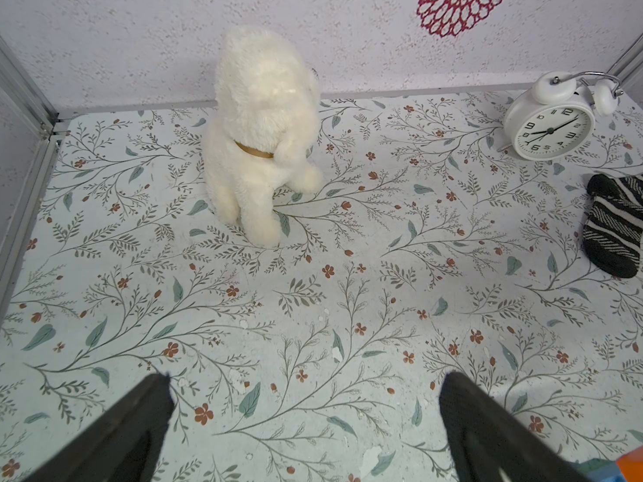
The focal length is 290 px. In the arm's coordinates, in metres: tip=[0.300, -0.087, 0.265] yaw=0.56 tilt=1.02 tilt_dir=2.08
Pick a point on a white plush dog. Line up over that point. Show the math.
White plush dog: at (263, 137)
Where the gripper would land: (295, 405)
Offset right in the image ≈ -0.040 m
Offset up in the image ≈ 0.211 m
Image right, in the arm's axes = (cos(yaw), sin(yaw)) = (cos(0.56), sin(0.56)) = (0.847, 0.531)
Image up, in the arm's axes = (-sin(yaw), cos(yaw)) = (-0.531, 0.847)
Move = offset right × image right + offset up × image up = -0.040 × (0.847, 0.531) + 0.211 × (-0.531, 0.847) = (-0.146, 0.157) m
Target = tip + move = (0.300, -0.087) + (-0.146, 0.157) = (0.154, 0.070) m
Length of the move = √((-0.146)² + 0.157²) = 0.214 m
Already lined up (within 0.02 m)? 0.214 ≥ 0.02, so no
